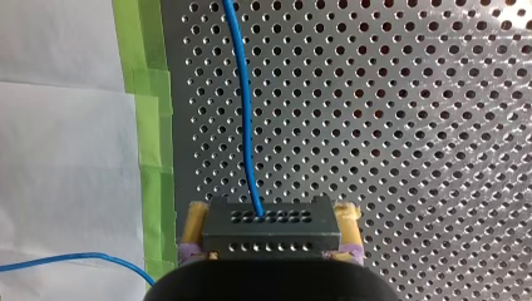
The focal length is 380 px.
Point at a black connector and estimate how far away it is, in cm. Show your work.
Pixel: (272, 228)
Endpoints: (203, 228), (338, 228)
Size in pixels = 338 - 203 = 135 px
Actual size ~ 4.1 cm
Distance = focal length * actual size / size in pixels = 380 * 4.1 / 135 = 11.5 cm
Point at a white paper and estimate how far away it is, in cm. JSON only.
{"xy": [64, 126], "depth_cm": 44.0}
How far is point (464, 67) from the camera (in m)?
0.344
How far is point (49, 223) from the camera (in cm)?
50.5
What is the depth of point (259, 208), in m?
0.121
